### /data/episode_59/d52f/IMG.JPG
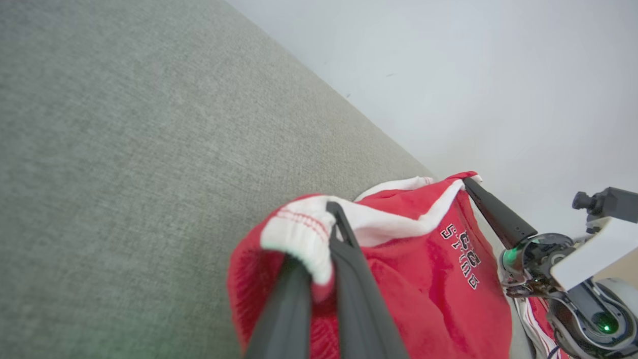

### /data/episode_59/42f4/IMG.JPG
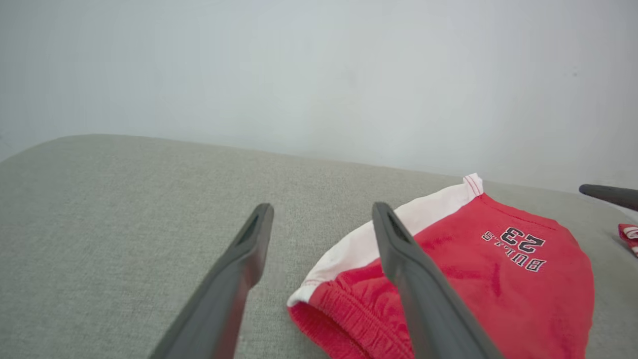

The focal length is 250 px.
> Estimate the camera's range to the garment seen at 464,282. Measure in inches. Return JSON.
{"answer_in": 7.9}
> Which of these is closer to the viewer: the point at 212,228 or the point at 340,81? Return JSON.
{"answer": "point at 212,228"}
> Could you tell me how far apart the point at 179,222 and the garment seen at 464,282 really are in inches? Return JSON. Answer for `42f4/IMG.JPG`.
{"answer_in": 9.7}
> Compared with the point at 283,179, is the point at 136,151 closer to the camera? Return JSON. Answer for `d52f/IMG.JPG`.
{"answer": true}
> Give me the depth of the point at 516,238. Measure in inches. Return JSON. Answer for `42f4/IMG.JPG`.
{"answer_in": 10.1}
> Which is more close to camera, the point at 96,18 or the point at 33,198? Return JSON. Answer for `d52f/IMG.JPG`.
{"answer": "point at 33,198"}
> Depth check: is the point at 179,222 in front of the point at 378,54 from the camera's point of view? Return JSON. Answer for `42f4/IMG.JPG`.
{"answer": true}
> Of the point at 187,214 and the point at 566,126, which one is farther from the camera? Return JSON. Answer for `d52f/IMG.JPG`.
{"answer": "point at 566,126"}
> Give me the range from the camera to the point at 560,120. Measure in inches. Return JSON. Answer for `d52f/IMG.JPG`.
{"answer_in": 23.6}
